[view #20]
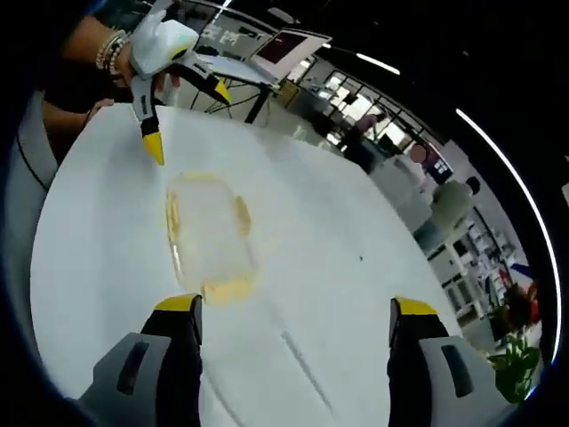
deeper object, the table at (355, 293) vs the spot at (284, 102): The spot at (284, 102).
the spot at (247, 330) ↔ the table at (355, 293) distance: 0.219 m.
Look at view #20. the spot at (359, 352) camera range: 0.229 m.
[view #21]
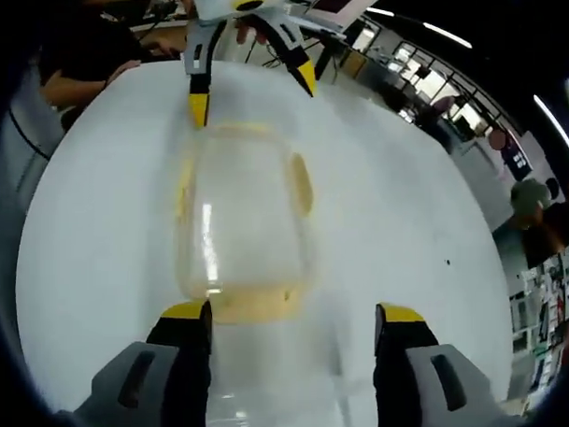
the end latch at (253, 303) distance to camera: 0.133 m.
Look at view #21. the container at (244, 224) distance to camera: 0.164 m.
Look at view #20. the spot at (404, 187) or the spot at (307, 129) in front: The spot at (404, 187).
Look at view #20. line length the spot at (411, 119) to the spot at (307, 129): 3.580 m.
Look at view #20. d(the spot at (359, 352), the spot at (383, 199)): 0.813 m.
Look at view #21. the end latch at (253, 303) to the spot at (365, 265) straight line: 0.116 m.
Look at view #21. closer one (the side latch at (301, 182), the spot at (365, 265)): The spot at (365, 265).
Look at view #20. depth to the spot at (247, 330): 0.180 m.
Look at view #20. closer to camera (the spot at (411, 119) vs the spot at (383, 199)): The spot at (383, 199).
